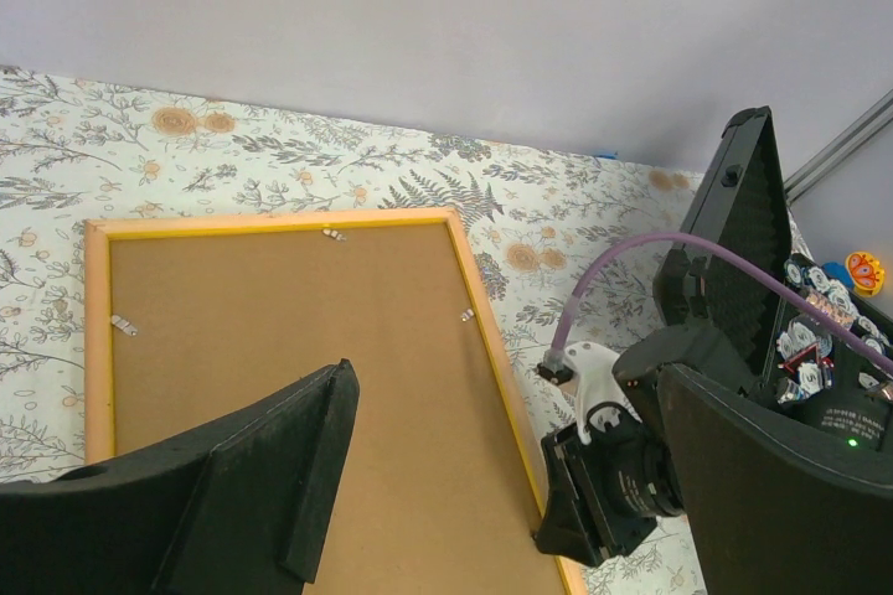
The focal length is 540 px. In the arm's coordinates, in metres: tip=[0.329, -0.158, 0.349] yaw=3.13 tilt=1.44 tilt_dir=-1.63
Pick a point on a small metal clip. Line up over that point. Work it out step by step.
Small metal clip: pixel (119, 322)
Going straight down, the gripper lands at: (356, 539)
Gap right in the image ≈ -0.212 m
Gap up in the image ≈ 0.151 m
Image right, in the arm's axes = (cos(yaw), sin(yaw)) = (cos(3.13), sin(3.13)) = (-1.000, 0.012)
Image up, in the arm's axes = (-sin(yaw), cos(yaw)) = (-0.012, -1.000)
Move = gap right · image right + gap up · image up = -0.212 · (-1.000, 0.012) + 0.151 · (-0.012, -1.000) = (0.210, -0.154) m
Target = tip + move = (0.329, -0.158) + (0.210, -0.154) = (0.539, -0.312) m
Length of the move = √(0.210² + (-0.154)²) = 0.260 m
Lined up to begin with (within 0.02 m)? 0.260 ≥ 0.02, so no
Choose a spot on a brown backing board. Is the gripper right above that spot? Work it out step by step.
Brown backing board: pixel (251, 306)
Going straight down, the gripper lands at: (356, 539)
Gap right in the image ≈ -0.120 m
Gap up in the image ≈ 0.186 m
Image right, in the arm's axes = (cos(yaw), sin(yaw)) = (cos(3.13), sin(3.13)) = (-1.000, 0.012)
Image up, in the arm's axes = (-sin(yaw), cos(yaw)) = (-0.012, -1.000)
Move = gap right · image right + gap up · image up = -0.120 · (-1.000, 0.012) + 0.186 · (-0.012, -1.000) = (0.118, -0.187) m
Target = tip + move = (0.329, -0.158) + (0.118, -0.187) = (0.447, -0.345) m
Length of the move = √(0.118² + (-0.187)²) = 0.221 m
Lined up (within 0.02 m)? 0.221 ≥ 0.02, so no
